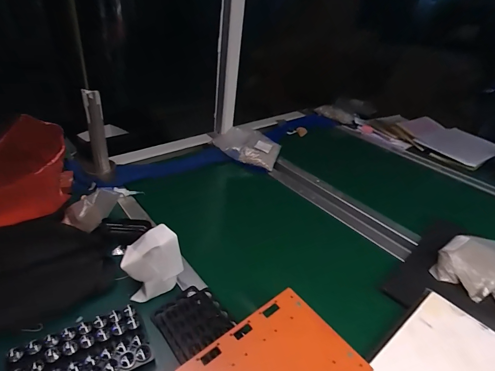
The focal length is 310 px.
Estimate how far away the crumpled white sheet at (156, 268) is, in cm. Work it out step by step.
Endpoints: (146, 231), (164, 293)
Physical span ≈ 11.7 cm
Apparent span = √((164 − 146)² + (293 − 231)²) = 65 px
Depth = focal length × physical span / apparent span = 310 × 11.7 / 65 = 55.8 cm
